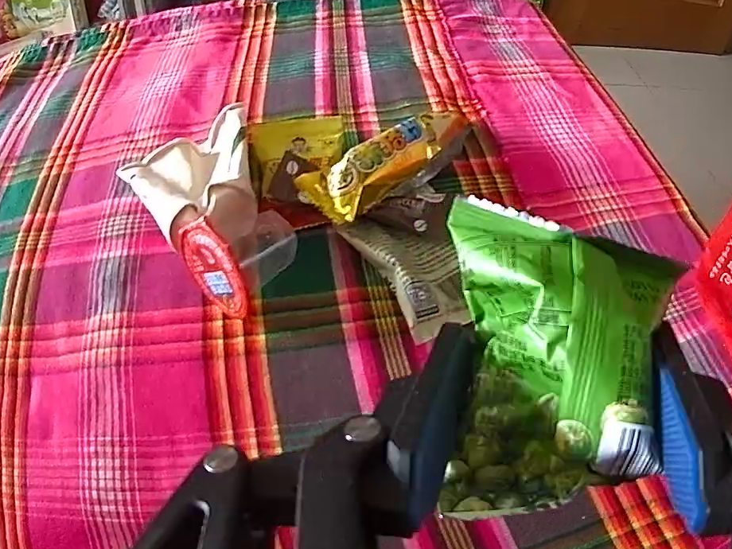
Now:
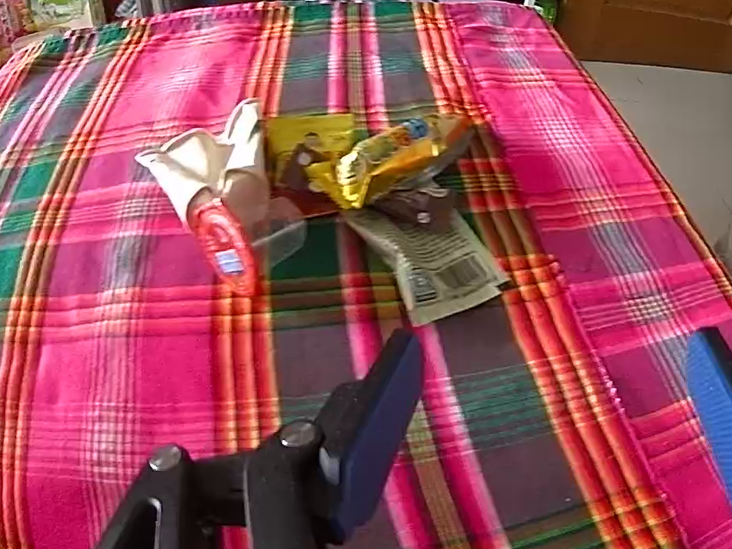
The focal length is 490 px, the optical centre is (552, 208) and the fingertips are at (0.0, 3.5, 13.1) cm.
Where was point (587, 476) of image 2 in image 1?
[603, 493]
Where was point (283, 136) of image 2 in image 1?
[269, 142]
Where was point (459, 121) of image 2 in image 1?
[453, 119]
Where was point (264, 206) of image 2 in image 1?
[252, 221]
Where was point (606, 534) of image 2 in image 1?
out of view
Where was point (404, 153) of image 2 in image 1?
[397, 158]
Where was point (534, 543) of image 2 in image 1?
out of view
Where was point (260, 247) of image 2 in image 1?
[250, 267]
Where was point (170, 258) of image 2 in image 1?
[157, 278]
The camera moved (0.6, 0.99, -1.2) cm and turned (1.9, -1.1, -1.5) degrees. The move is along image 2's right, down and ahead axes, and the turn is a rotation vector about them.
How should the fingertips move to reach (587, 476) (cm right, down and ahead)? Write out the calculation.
In image 1: (603, 493)
Lens distortion: too large to triangulate
Depth by eye ≈ 18.2 cm
Right of the camera ≈ 1.5 cm
Down from the camera ≈ 11.2 cm
Offset = (right, down, depth) - fingertips = (1.5, 11.2, 18.2) - (0.0, 3.5, 13.1) = (1.5, 7.7, 5.1) cm
If I closed now, would that point be between the fingertips? no
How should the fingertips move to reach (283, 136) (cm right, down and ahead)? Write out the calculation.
In image 1: (269, 142)
Lens distortion: large, but it mostly cancels out here
Without the rotation = (269, 142) rotated by (-1.9, 1.1, 1.5) degrees = (284, 152)
Shift in y = 152 - 136 = 16 px
Pixels from centre = 152 - 208 = -56 px
Depth = (focal length × move down - pixels from centre × move ahead) / shift = (490 × 0.99 - (-56) × (-1.2)) / 16 = (485.1 - 67.2) / 16 = 417.9 / 16 = 26.1 cm
Right of the camera ≈ -16.2 cm
Down from the camera ≈ -4.3 cm
Offset = (right, down, depth) - fingertips = (-16.2, -4.3, 26.1) - (0.0, 3.5, 13.1) = (-16.2, -7.8, 13.0) cm
If I closed now, would that point be between the fingertips? no
